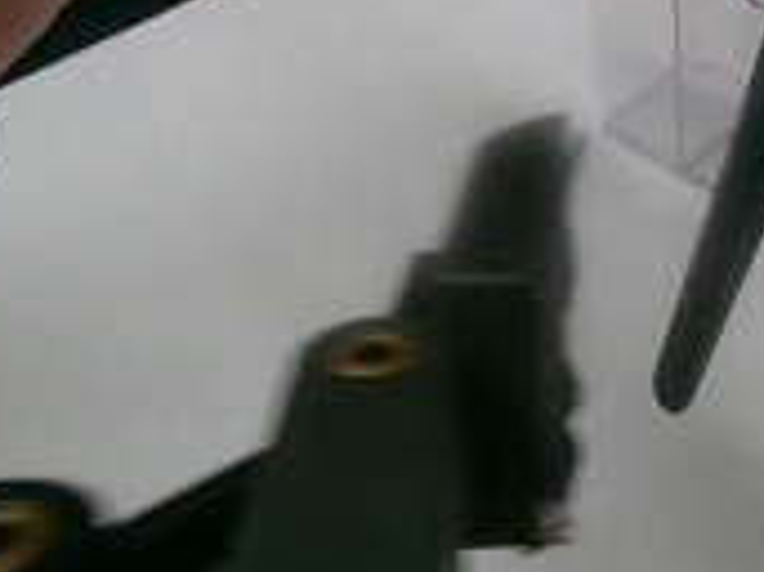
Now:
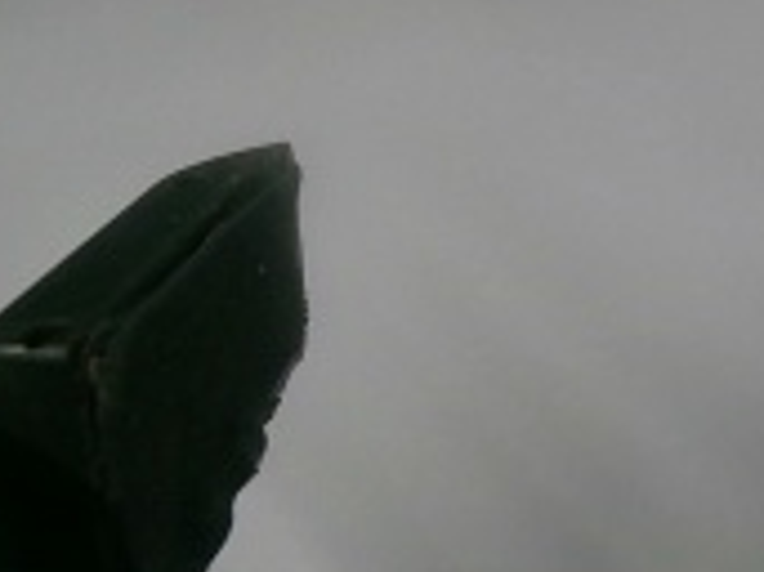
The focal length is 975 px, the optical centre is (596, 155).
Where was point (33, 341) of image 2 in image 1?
on the gripper
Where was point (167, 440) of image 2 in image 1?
on the gripper
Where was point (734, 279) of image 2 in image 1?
out of view
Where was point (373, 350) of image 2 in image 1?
out of view
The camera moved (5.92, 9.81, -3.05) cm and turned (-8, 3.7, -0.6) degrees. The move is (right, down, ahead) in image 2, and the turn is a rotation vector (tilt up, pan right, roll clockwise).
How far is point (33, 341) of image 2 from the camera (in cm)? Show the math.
In image 1: it moves with the camera, so can't triangulate
Depth ~ 5.9 cm
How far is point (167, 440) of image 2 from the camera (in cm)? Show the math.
In image 1: it moves with the camera, so can't triangulate
Depth ~ 6.6 cm
